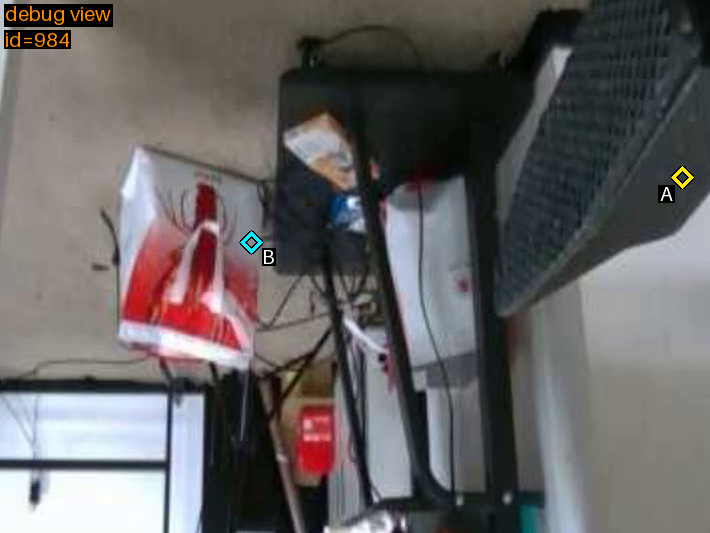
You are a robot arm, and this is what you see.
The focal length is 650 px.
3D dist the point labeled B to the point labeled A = 1.34 metres.
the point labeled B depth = 1.40 metres.
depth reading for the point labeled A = 0.09 metres.
